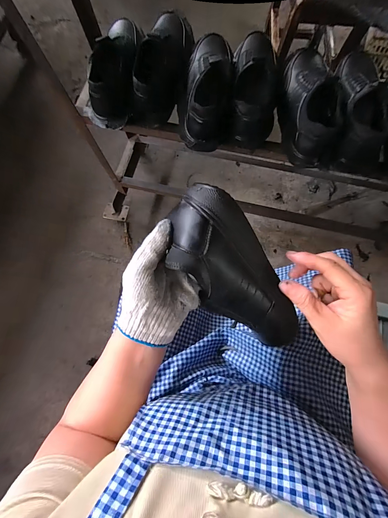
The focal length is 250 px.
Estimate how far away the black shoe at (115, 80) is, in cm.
54.2
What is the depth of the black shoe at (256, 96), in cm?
52.7
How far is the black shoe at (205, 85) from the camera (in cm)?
52.4
